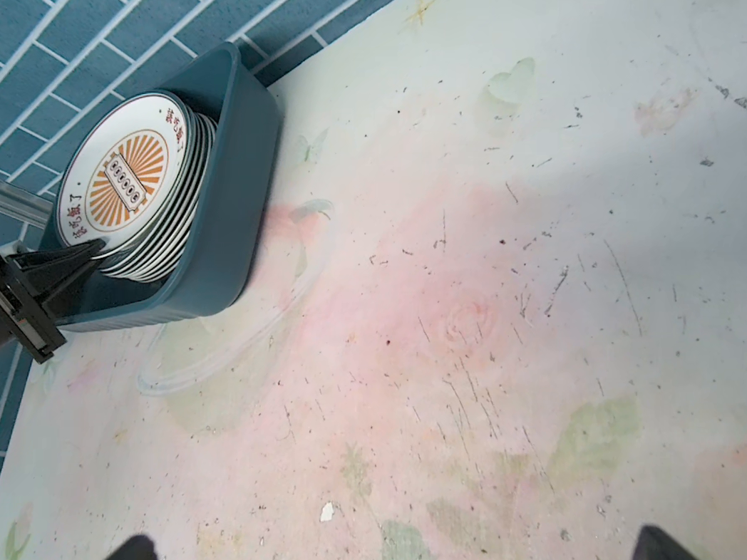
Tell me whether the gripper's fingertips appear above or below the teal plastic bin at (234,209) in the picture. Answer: below
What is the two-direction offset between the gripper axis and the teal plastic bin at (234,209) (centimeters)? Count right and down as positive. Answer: [-12.5, 4.7]
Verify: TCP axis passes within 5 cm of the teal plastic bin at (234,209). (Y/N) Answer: N
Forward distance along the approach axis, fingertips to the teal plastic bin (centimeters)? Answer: 33.4
